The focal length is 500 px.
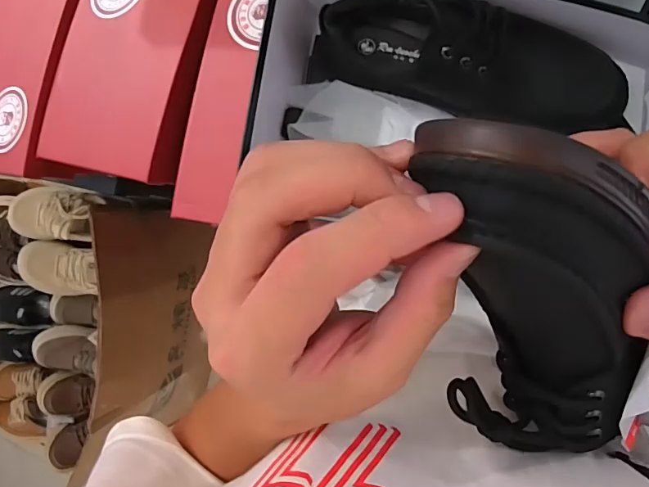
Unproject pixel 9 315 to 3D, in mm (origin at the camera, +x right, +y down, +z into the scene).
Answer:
(-746, 142, 1014)

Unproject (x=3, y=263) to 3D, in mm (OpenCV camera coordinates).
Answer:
(-724, 18, 972)

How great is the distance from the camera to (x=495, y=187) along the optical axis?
13.2cm

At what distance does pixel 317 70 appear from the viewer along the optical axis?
1.474ft

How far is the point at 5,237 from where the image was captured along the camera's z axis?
3.143ft

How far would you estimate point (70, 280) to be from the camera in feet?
3.053

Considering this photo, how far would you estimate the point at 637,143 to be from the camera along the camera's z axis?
0.542ft

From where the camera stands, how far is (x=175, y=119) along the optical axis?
0.549m

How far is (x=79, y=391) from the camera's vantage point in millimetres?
993

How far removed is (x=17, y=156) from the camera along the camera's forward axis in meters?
0.604

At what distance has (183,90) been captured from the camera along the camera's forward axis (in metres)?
0.545
